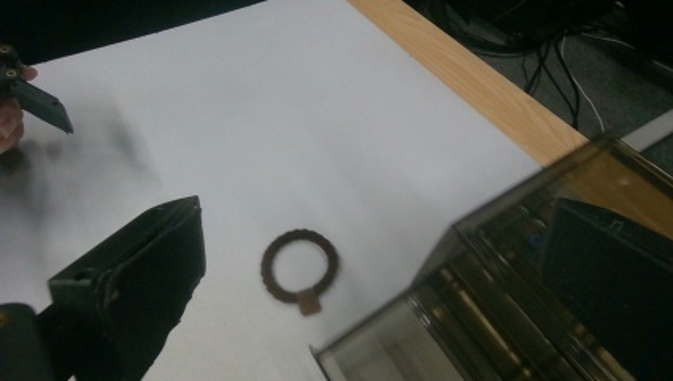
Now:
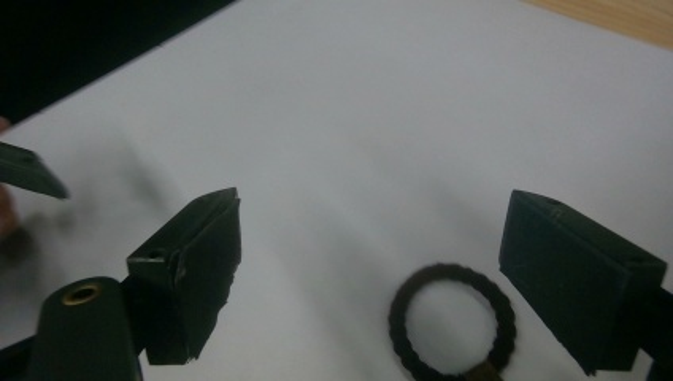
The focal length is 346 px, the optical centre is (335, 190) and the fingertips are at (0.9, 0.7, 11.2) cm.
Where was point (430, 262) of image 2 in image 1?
[296, 229]
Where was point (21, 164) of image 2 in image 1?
[49, 104]
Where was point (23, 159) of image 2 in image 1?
[52, 102]
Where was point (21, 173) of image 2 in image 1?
[46, 110]
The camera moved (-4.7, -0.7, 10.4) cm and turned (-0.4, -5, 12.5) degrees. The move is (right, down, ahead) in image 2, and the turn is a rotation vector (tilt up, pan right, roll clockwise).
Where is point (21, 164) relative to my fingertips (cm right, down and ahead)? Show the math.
Match in image 1: (49, 104)
Lens distortion: small
Without the rotation = (49, 104) rotated by (0.4, 5, -12.5) degrees = (85, 164)
Disparity in x = 85 − 21 = 64 px
Pixels from centre = 85 − 335 = -250 px
Depth = (focal length × move right − pixels from centre × move ahead) ÷ disparity = (346 × (-4.7) − (-250) × 10.4) ÷ 64 = (-1626.2 − (-2600)) ÷ 64 = 973.8 ÷ 64 = 15.2 cm
Right of the camera ≈ -14.0 cm
Down from the camera ≈ -1.1 cm
Offset = (right, down, depth) − fingertips = (-14.0, -1.1, 15.2) − (0.9, 0.7, 11.2) = (-14.9, -1.8, 4.0) cm
Would the fingertips close on that exact spot? no
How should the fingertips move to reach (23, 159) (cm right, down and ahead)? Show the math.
Match in image 1: (52, 102)
Lens distortion: small
Without the rotation = (52, 102) rotated by (0.4, 5, -12.5) degrees = (87, 161)
Disparity in x = 87 − 23 = 64 px
Pixels from centre = 87 − 335 = -248 px
Depth = (focal length × move right − pixels from centre × move ahead) ÷ disparity = (346 × (-4.7) − (-248) × 10.4) ÷ 64 = (-1626.2 − (-2579.2)) ÷ 64 = 953 ÷ 64 = 14.9 cm
Right of the camera ≈ -13.6 cm
Down from the camera ≈ -1.3 cm
Offset = (right, down, depth) − fingertips = (-13.6, -1.3, 14.9) − (0.9, 0.7, 11.2) = (-14.5, -2.0, 3.7) cm
Would the fingertips close on that exact spot? no
